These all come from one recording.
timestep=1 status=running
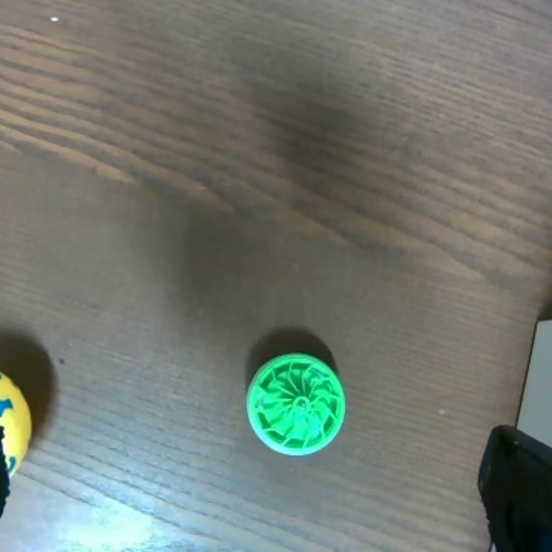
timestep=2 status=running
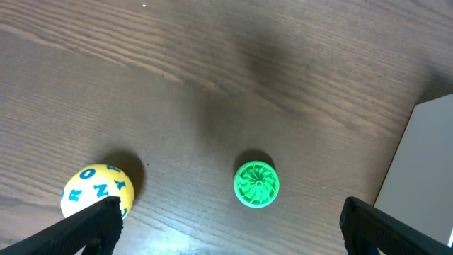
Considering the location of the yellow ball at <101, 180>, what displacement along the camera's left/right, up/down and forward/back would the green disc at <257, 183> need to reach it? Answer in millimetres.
left 154, up 12 and back 38
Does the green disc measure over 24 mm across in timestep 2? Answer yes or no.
Yes.
